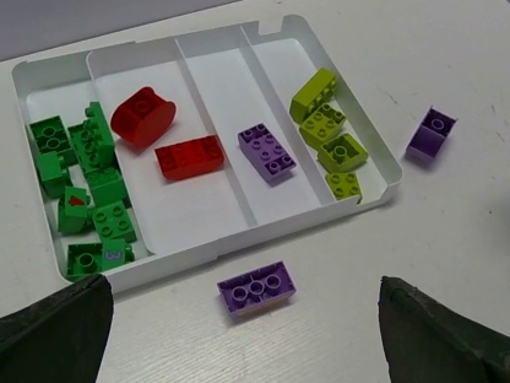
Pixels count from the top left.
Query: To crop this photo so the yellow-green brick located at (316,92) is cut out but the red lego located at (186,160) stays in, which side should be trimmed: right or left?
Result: right
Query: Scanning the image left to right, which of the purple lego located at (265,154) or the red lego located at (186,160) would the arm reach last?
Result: the purple lego
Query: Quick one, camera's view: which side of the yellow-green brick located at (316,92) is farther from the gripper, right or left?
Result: right
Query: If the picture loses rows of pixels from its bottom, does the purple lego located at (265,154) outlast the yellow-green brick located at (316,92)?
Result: no
